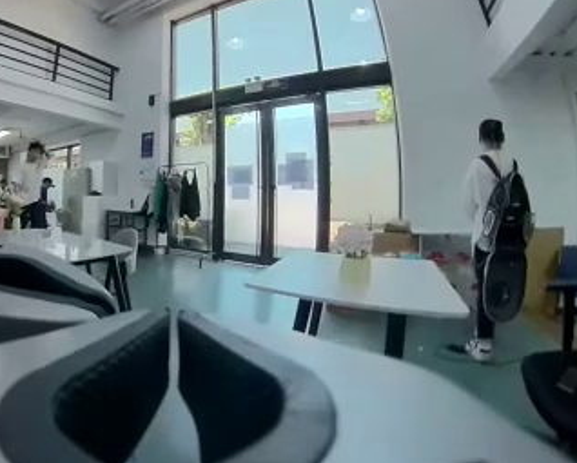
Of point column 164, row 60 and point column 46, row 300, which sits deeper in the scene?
point column 164, row 60
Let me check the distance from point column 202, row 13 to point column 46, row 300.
around 5.40 metres
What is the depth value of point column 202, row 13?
around 3.72 metres
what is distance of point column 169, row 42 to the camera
around 3.81 metres
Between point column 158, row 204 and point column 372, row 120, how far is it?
around 3.30 metres
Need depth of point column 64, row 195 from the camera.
around 4.08 metres
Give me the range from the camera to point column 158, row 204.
around 3.85 metres
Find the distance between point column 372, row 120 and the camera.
around 3.63 metres
